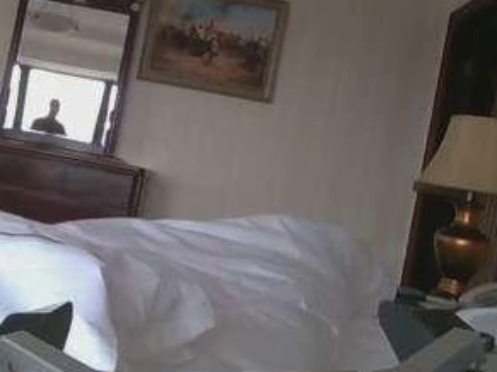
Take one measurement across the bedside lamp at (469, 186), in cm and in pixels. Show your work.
Real size ~ 56.3 cm
Opposite edges: (456, 117), (483, 259)
Size in pixels = sqrt((483 - 456)**2 + (259 - 117)**2) = 145 px
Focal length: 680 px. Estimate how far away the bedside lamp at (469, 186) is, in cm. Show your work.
Depth = focal length * real size / size in pixels = 680 * 56.3 / 145 = 264.0 cm
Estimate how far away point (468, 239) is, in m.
2.583
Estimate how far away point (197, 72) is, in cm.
394.6
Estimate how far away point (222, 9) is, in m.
3.950
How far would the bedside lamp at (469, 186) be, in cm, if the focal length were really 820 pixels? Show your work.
Depth = focal length * real size / size in pixels = 820 * 56.3 / 145 = 318.4 cm
